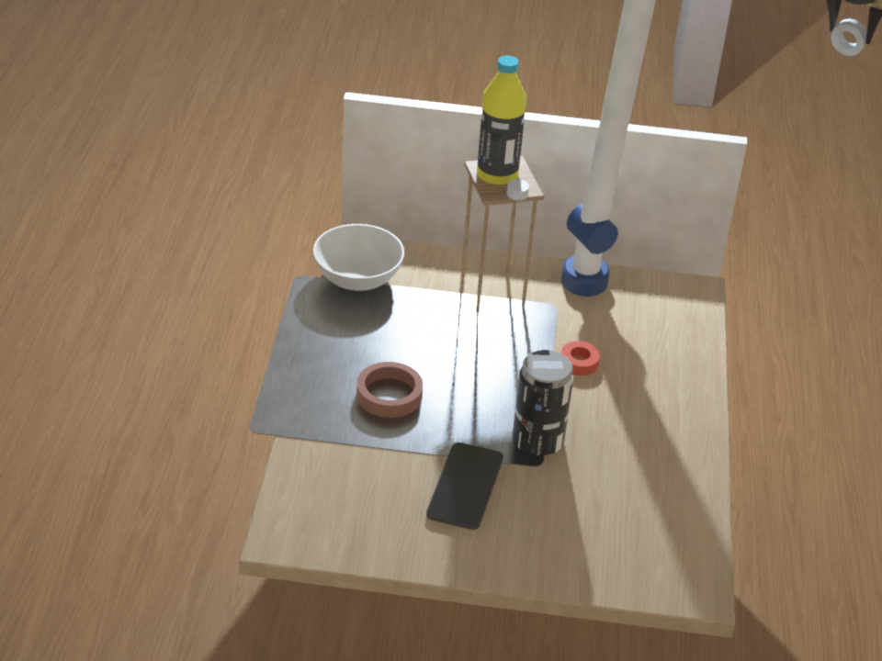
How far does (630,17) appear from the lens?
7.844 feet

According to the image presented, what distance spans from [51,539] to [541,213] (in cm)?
118.4

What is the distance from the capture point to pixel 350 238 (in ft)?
8.90

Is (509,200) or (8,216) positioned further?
(8,216)

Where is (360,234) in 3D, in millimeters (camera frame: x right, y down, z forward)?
(-133, -159, 2714)

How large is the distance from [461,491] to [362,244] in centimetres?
57.5

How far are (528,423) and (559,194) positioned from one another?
639mm

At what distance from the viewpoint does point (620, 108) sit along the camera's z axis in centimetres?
248.0

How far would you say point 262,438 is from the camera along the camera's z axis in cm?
349.2

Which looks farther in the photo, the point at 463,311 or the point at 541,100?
the point at 541,100

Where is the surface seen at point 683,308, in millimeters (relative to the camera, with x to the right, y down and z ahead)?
(396, -35, 2674)

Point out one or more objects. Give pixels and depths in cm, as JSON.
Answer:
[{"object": "bottle", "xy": [502, 125], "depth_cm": 245.3}, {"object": "phone", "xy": [465, 486], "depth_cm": 231.5}]

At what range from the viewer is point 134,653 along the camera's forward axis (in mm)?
3029

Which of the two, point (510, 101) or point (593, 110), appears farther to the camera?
point (593, 110)

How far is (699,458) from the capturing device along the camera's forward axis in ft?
7.88

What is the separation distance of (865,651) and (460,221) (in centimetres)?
114.2

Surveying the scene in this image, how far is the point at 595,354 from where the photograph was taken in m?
2.54

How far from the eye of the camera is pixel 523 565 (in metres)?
2.22
